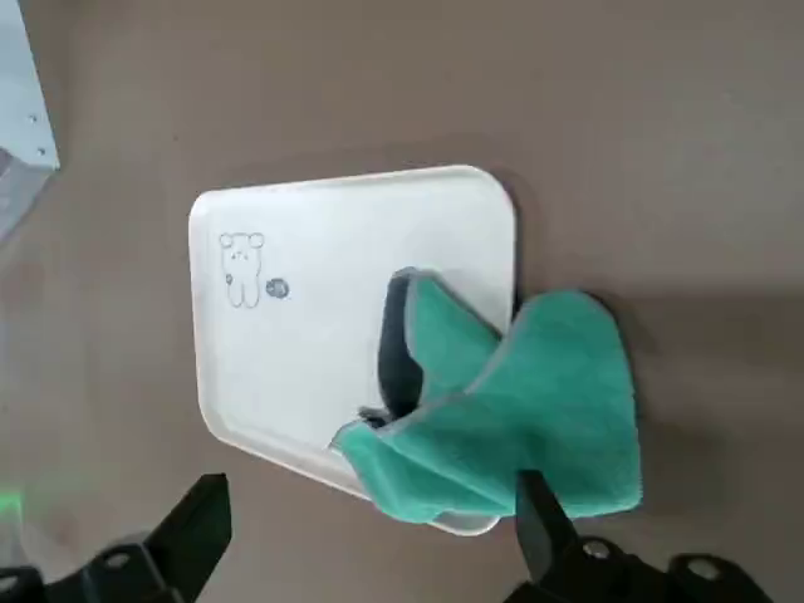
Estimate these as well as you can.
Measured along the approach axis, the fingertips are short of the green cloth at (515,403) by 3.5 in.
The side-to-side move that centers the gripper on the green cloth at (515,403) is 2.5 in to the right.
